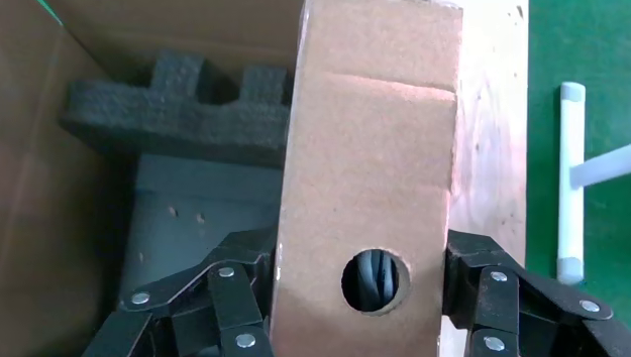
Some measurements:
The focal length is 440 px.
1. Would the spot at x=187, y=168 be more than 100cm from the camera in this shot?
no
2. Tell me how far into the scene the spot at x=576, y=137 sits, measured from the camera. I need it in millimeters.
1205mm
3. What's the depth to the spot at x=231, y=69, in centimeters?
45.4cm
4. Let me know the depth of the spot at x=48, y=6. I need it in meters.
0.391m
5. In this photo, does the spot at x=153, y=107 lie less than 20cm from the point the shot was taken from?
no
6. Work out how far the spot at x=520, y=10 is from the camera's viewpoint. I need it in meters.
1.200m
